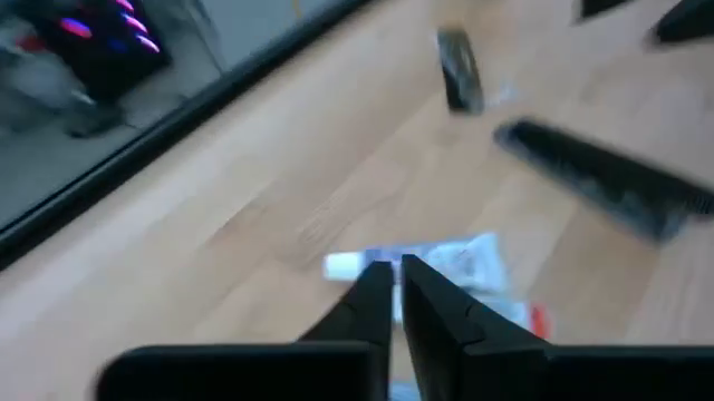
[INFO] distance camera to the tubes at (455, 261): 211 mm
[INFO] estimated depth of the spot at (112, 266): 257 mm
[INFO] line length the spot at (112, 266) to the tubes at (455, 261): 239 mm
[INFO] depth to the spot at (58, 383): 214 mm
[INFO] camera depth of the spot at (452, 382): 64 mm
